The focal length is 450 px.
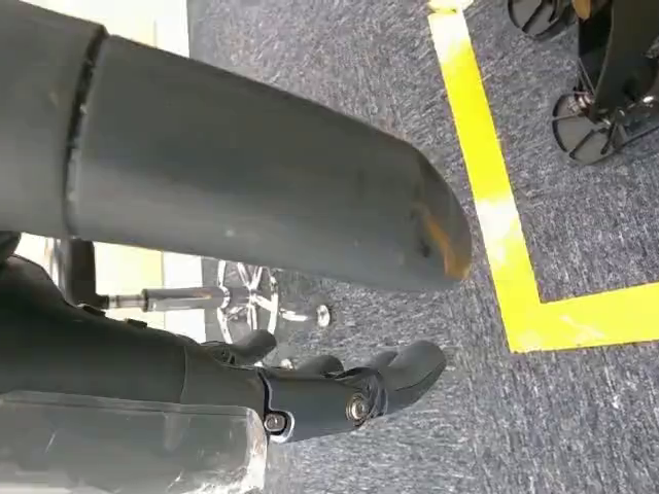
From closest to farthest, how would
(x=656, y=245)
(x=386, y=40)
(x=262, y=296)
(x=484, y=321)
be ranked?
(x=656, y=245)
(x=484, y=321)
(x=386, y=40)
(x=262, y=296)

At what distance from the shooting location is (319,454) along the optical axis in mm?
913

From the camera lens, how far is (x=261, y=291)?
1053mm

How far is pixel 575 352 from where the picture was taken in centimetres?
53.9

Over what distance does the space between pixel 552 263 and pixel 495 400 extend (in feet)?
0.673

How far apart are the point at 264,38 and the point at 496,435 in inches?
42.67

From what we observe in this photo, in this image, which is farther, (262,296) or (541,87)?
(262,296)

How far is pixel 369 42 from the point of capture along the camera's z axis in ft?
2.818

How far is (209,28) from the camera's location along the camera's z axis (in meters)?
1.496

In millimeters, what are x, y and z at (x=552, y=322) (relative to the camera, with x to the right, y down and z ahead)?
(280, 95, 563)

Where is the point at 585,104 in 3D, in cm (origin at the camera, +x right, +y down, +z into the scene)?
(27.0, -15.1, 47.3)

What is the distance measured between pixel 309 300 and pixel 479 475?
46.9cm

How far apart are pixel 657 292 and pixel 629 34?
0.923ft

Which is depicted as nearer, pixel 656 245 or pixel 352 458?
pixel 656 245

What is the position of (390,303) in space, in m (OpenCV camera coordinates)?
(0.106, 0.098, 0.781)

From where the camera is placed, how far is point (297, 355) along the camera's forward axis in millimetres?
991

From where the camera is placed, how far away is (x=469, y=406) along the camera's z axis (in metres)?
0.650

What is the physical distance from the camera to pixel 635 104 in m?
0.464

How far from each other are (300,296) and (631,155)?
667mm

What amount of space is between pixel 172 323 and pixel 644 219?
1.182 metres

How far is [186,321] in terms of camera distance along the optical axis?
4.334 feet

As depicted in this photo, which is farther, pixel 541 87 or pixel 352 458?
pixel 352 458

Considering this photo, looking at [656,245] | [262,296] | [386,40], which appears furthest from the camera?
[262,296]
